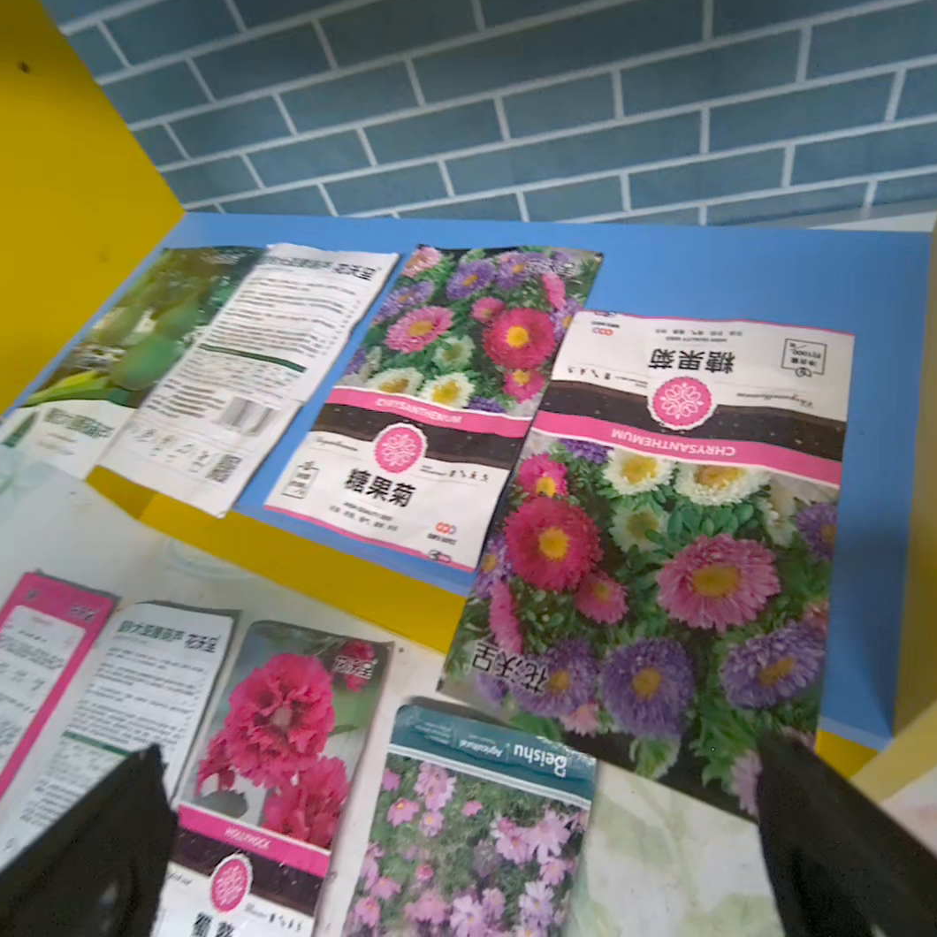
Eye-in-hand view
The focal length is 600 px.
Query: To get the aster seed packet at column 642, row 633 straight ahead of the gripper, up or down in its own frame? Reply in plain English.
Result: Go down.
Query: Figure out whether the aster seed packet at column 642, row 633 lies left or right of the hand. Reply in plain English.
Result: Right, no doubt.
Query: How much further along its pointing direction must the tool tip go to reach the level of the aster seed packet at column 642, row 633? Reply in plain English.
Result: It's 0.088 metres.
